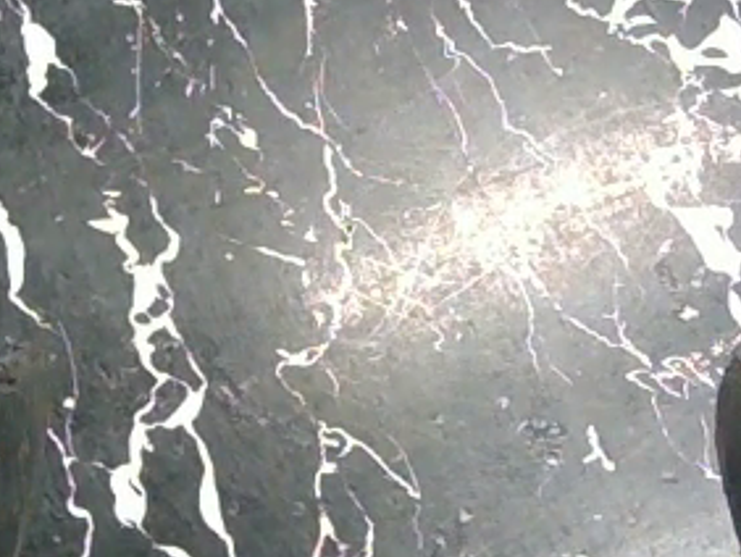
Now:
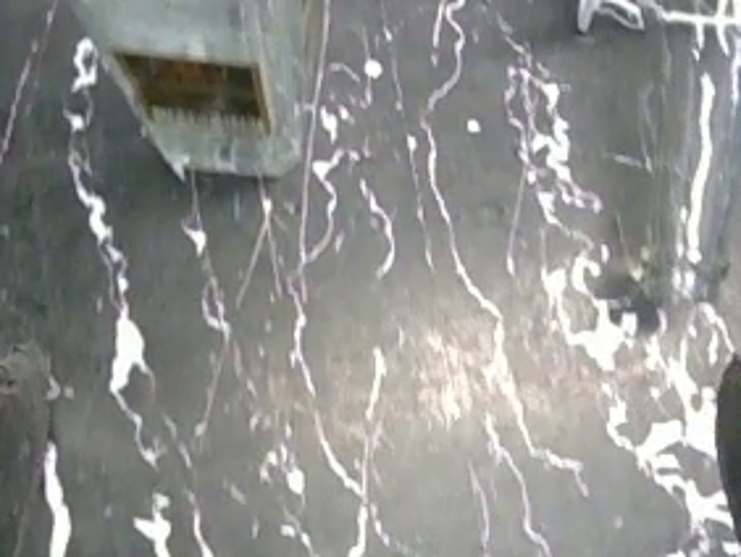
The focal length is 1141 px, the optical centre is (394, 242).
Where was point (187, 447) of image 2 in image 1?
[126, 133]
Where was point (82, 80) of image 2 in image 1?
out of view
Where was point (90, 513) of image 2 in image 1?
[41, 225]
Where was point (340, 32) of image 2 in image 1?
out of view
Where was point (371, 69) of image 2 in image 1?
out of view
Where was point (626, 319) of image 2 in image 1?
out of view
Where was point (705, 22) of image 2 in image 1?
out of view
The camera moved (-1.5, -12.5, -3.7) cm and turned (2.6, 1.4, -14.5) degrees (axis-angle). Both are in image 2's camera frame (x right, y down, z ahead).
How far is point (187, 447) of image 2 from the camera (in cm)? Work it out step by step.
Same point in image 1: (126, 133)
Lens distortion: small
Corrected for the turn = (126, 133) rotated by (-2.6, -1.4, 14.5) degrees = (127, 117)
Parallax in y = 117 - 447 = -330 px
Pixels from centre = 117 - 242 = -125 px
Depth = (focal length · move down - pixels from centre · move ahead) / parallax = (1141 · (-12.5) - (-125) · (-3.7)) / (-330) = (-14262.5 - 462.5) / (-330) = -14725 / (-330) = 44.6 cm
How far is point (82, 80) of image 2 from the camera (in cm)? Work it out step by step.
Same point in image 1: out of view, so can't triangulate
Depth by eye ≈ 47.7 cm
